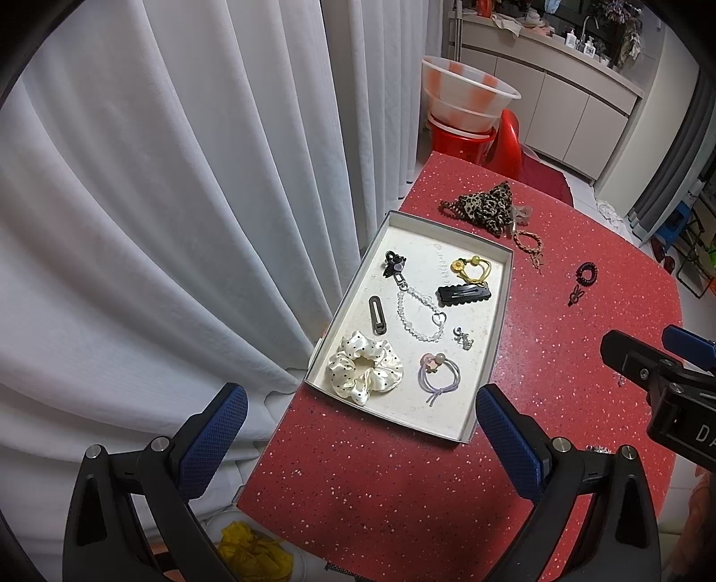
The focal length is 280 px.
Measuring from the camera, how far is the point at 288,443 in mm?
320

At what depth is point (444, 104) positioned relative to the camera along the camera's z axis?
0.887 meters

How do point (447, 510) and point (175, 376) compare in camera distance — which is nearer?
point (447, 510)

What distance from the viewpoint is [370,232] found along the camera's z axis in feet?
2.990

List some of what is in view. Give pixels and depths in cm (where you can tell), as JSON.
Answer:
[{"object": "yellow hair tie", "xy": [470, 267]}, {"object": "bead chain", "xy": [400, 310]}, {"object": "white tray", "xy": [430, 417], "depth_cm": 31.9}, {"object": "cream dotted scrunchie", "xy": [365, 370], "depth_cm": 33.6}]

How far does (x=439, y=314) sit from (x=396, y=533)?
11.89 inches

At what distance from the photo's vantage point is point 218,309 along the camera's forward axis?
45.0cm

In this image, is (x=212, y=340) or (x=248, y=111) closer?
(x=248, y=111)

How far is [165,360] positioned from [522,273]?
0.631 metres

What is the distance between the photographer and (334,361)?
0.316m

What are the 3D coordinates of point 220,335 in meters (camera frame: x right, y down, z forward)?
(-0.236, 0.049, 0.427)

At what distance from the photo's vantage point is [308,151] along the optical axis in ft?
1.320

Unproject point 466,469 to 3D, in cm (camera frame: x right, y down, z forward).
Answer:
(13.5, 20.5, 28.6)

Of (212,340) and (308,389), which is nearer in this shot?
(308,389)

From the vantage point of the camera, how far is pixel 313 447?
0.316 m

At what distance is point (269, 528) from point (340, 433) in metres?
0.175

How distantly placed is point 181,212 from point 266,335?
376mm

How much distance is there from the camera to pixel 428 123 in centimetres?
106.5
